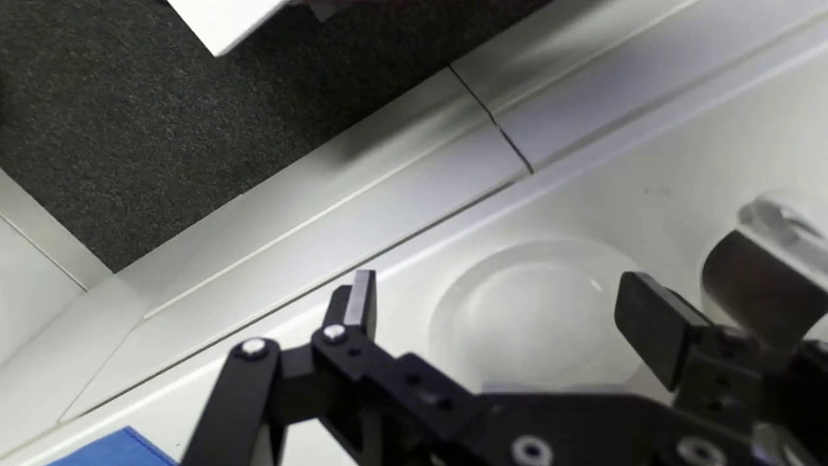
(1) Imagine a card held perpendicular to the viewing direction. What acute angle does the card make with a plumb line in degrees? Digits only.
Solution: 63
